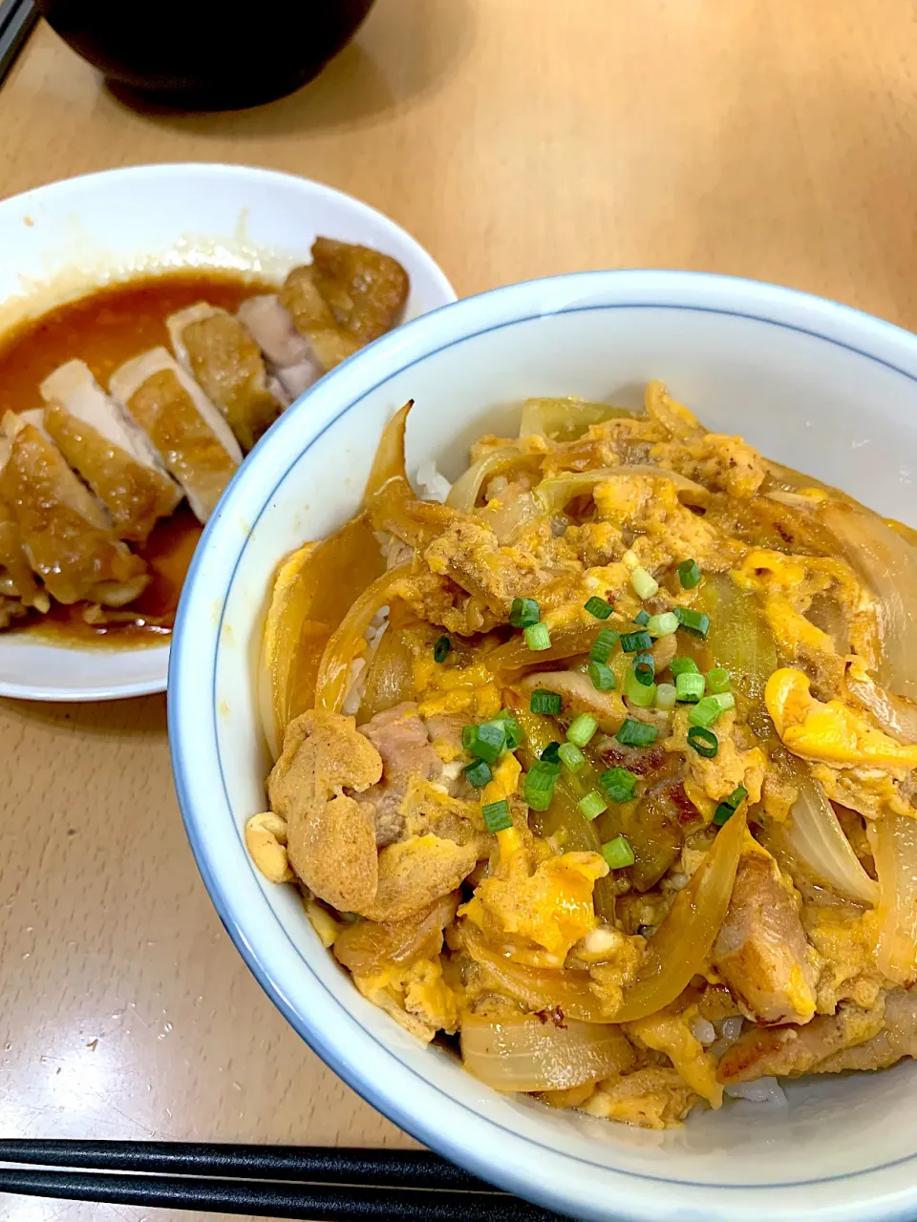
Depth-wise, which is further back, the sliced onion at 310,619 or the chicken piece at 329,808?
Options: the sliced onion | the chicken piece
the sliced onion
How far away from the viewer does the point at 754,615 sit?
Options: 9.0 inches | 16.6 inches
9.0 inches
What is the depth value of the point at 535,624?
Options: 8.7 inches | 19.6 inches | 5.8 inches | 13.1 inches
8.7 inches
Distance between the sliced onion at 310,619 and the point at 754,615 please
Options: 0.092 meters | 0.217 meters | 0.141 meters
0.092 meters
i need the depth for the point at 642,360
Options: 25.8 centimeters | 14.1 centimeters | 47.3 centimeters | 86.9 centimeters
25.8 centimeters
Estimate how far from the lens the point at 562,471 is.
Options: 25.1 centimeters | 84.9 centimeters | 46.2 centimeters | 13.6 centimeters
25.1 centimeters
